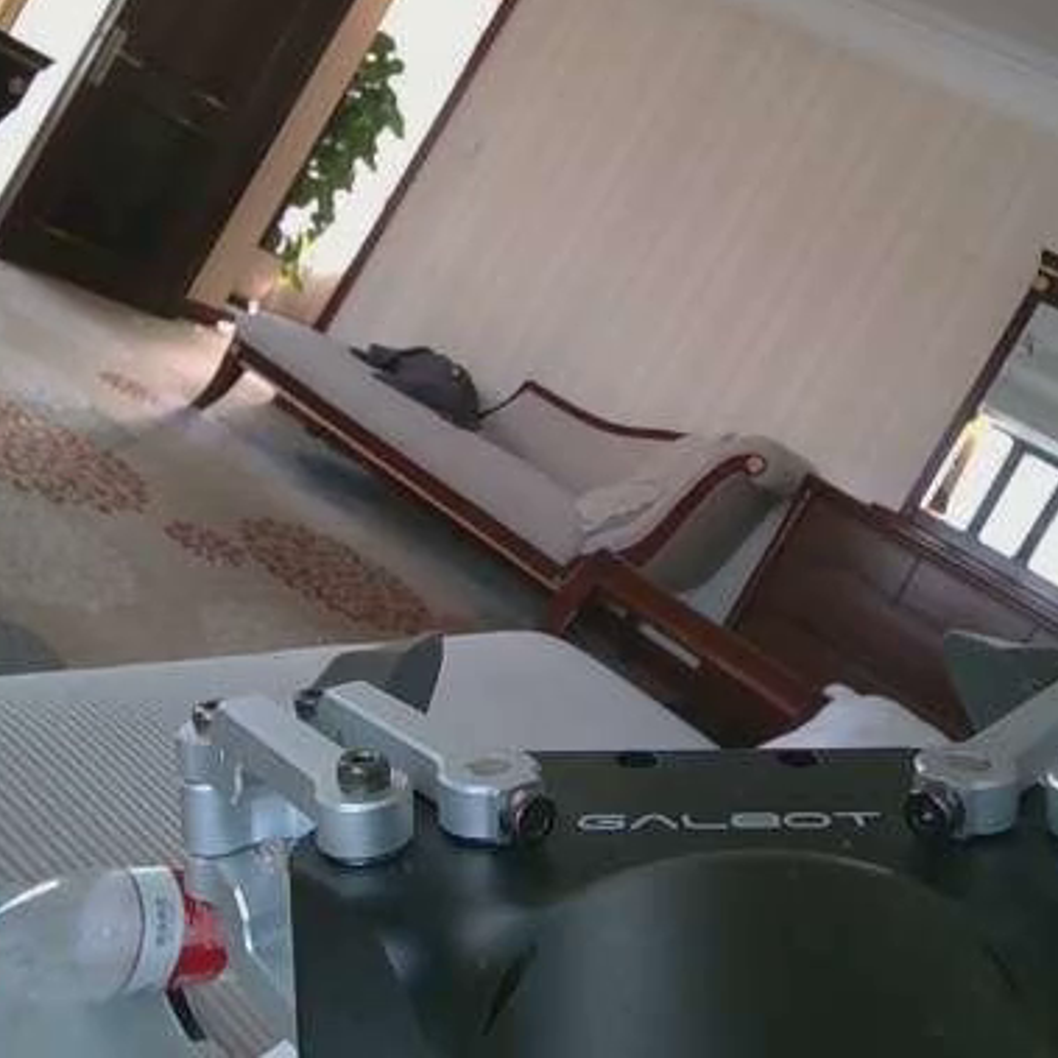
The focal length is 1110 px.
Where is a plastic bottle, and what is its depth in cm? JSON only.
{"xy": [93, 933], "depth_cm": 55.2}
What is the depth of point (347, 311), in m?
4.43
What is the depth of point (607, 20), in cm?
428.1
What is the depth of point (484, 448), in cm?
355.6
